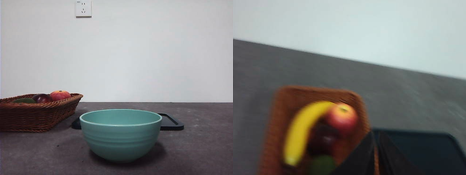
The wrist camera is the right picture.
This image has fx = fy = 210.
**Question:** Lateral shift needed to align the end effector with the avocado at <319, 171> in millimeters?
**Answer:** left by 94

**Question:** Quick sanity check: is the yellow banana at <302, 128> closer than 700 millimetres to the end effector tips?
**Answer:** yes

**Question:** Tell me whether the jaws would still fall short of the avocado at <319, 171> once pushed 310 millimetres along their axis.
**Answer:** no

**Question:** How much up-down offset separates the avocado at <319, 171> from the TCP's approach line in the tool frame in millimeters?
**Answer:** down by 180

